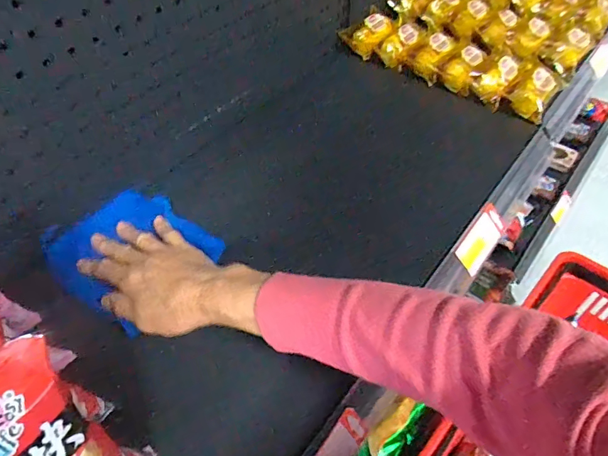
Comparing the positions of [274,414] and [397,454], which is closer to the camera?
[274,414]

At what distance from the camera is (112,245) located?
453 mm

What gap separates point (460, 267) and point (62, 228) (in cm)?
42.2

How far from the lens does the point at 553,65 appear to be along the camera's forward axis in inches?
25.73

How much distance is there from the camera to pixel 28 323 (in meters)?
0.410

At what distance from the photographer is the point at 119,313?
15.74 inches

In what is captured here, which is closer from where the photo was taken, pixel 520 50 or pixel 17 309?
pixel 17 309

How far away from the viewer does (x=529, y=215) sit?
0.852 meters

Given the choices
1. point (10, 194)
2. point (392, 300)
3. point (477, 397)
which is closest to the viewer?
point (477, 397)

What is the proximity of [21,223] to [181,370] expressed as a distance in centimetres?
20.6

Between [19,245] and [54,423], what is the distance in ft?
0.732

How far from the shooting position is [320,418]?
1.342 feet

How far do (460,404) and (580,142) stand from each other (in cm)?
100.6

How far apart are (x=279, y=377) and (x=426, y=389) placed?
0.579 feet

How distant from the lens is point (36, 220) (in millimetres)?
415

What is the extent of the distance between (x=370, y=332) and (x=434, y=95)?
477 millimetres

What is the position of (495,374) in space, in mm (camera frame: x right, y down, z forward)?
(114, 87, 255)

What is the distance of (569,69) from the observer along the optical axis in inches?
25.56

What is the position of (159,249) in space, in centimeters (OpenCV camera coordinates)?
(-14.5, 2.1, 43.2)

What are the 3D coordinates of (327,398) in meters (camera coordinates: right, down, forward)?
(0.023, 0.163, 0.412)

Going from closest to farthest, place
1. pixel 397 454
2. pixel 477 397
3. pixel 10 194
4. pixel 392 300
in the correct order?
pixel 477 397 < pixel 392 300 < pixel 10 194 < pixel 397 454

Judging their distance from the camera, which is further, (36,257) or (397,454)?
(397,454)

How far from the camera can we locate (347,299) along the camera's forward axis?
315 mm
